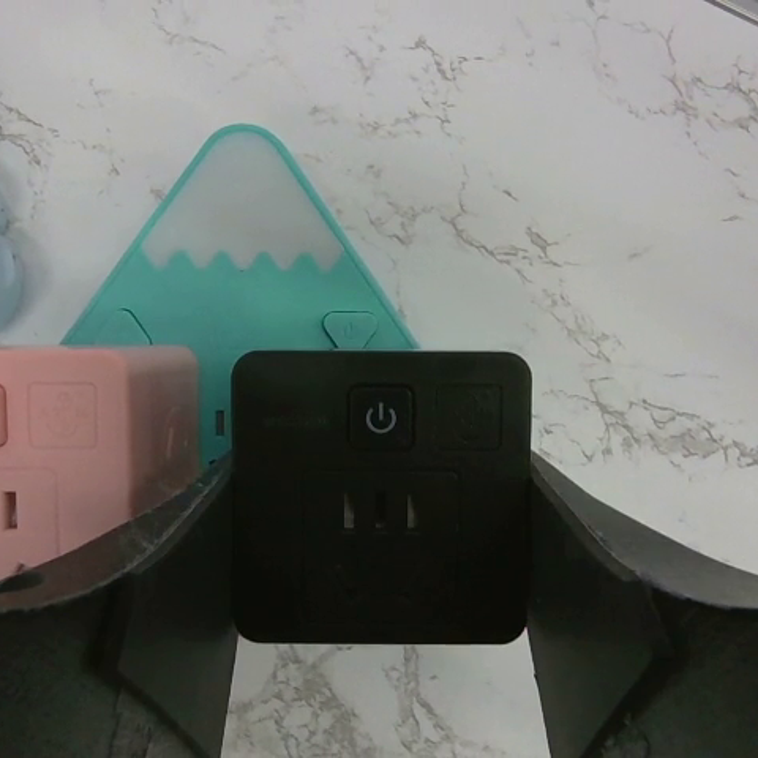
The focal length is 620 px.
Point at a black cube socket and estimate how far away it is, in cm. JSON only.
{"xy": [382, 465], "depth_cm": 12.2}
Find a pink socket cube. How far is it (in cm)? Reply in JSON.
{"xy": [27, 450], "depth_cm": 12.5}
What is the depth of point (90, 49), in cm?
24.4
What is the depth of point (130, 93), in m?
0.241
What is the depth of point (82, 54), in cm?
24.3
